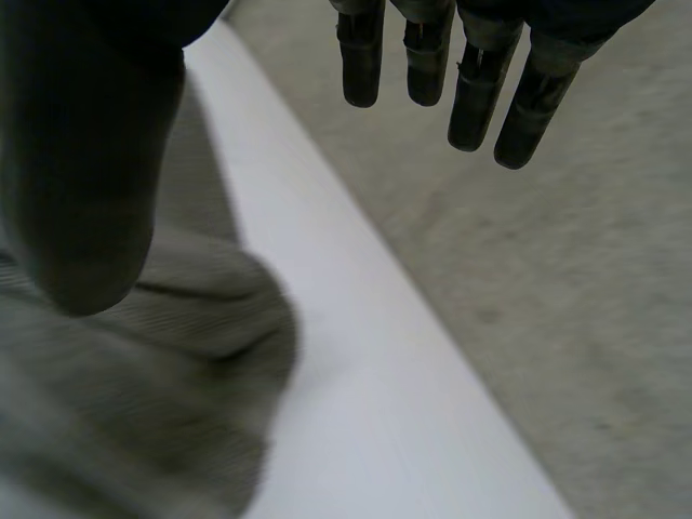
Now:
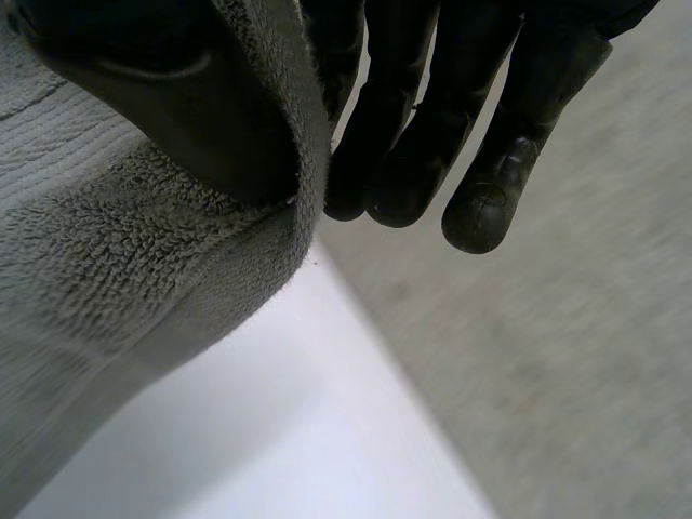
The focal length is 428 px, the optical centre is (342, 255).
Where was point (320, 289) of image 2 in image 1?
[411, 312]
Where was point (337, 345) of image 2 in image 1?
[434, 369]
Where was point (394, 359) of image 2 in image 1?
[481, 382]
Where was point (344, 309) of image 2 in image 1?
[433, 332]
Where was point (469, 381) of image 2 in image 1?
[563, 405]
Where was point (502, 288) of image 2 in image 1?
[598, 312]
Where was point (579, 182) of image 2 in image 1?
[683, 206]
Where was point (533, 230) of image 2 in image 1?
[632, 255]
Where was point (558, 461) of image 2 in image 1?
[666, 492]
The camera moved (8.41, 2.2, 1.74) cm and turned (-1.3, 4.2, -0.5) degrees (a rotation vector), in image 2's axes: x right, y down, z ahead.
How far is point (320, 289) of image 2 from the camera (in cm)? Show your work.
In image 1: (411, 312)
Lens distortion: small
Without the rotation = (411, 312) rotated by (1.3, -4.2, 0.5) degrees = (379, 302)
Disparity in x = 379 − 320 = 59 px
Pixels from centre = 379 − 342 = 37 px
Depth = (focal length × move right − pixels from centre × move ahead) ÷ disparity = (428 × 8.41 − 37 × 1.74) ÷ 59 = (3599.48 − 64.38) ÷ 59 = 3535.1 ÷ 59 = 59.9 cm
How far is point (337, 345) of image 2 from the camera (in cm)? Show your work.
In image 1: (434, 369)
Lens distortion: small
Without the rotation = (434, 369) rotated by (1.3, -4.2, 0.5) degrees = (400, 358)
Disparity in x = 400 − 337 = 63 px
Pixels from centre = 400 − 342 = 58 px
Depth = (focal length × move right − pixels from centre × move ahead) ÷ disparity = (428 × 8.41 − 58 × 1.74) ÷ 63 = (3599.48 − 100.92) ÷ 63 = 3498.56 ÷ 63 = 55.5 cm
